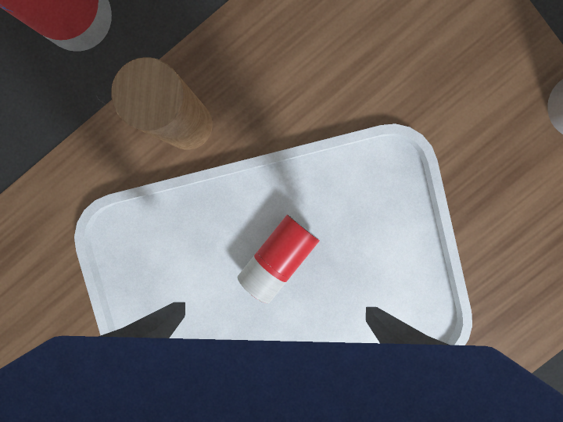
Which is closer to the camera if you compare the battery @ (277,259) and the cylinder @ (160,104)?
the cylinder

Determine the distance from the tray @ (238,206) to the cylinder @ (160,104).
around 8.2 cm

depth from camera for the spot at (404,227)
around 20.7 cm

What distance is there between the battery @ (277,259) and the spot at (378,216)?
around 7.5 cm

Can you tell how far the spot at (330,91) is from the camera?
around 20.5 cm

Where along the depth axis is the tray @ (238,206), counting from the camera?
around 20.6 cm

